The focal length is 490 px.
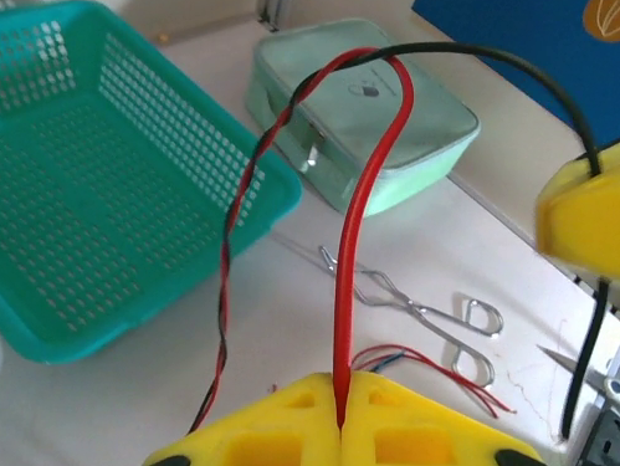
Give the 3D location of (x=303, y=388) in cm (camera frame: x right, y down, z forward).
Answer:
(-0.1, 2.7, 8.6)

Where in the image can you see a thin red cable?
[359,206]

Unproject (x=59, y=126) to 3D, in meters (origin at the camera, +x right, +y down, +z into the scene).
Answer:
(-0.281, -0.120, 0.556)

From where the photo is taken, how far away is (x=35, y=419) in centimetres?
39.1

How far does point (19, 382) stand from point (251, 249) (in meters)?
0.236

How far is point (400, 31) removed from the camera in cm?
70.5

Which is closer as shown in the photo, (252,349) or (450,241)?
(252,349)

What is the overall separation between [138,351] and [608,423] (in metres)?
0.486

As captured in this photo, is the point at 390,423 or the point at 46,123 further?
the point at 46,123

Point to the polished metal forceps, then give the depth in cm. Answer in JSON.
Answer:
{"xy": [414, 312], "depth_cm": 53.2}

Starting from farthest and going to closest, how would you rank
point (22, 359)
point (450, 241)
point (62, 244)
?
point (450, 241)
point (62, 244)
point (22, 359)

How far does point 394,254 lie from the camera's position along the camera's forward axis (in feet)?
1.888

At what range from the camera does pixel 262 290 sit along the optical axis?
50.5 cm

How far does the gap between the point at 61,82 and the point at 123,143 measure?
0.100 m

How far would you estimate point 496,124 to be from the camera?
0.670m

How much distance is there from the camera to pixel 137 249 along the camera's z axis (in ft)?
1.620

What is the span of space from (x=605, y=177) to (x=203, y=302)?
41.2 cm

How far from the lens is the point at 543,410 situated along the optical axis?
0.505 metres

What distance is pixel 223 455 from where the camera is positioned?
6.8 cm
